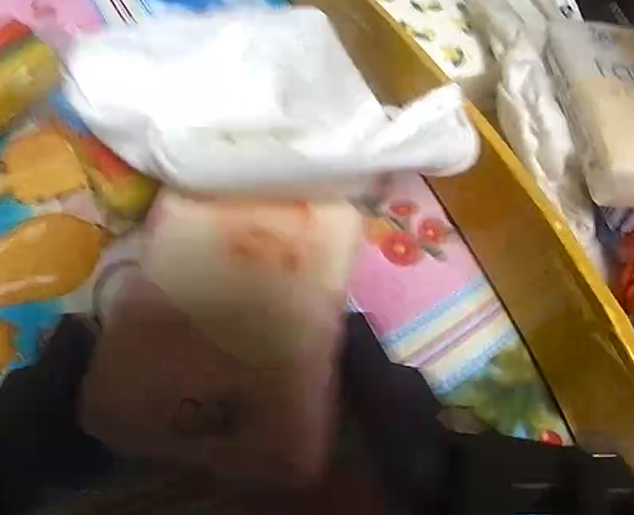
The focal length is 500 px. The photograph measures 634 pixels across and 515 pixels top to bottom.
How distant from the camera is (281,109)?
114 millimetres

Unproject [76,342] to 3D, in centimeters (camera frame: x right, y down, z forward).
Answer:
(-5.2, 2.0, 9.9)

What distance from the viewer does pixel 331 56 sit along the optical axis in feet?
0.417

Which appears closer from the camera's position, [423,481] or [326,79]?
[423,481]

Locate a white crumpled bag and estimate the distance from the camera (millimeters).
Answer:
(273,101), 114 millimeters

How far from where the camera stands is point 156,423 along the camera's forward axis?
9.5cm

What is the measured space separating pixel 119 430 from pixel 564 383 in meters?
0.120

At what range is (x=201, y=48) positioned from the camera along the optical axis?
113 mm

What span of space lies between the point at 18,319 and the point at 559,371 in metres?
0.156

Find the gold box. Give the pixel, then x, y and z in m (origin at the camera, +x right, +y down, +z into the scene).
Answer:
(523, 246), at (0.059, -0.002, 0.131)

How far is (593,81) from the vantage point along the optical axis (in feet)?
0.427

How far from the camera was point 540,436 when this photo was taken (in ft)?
0.438

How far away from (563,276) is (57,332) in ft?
0.409

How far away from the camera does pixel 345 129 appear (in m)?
0.114

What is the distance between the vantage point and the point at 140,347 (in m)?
0.101

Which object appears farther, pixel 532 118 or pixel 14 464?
pixel 532 118

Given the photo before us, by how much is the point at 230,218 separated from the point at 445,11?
129mm

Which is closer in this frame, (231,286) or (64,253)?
(231,286)

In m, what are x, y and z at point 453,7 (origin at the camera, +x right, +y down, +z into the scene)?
(0.060, -0.098, 0.180)
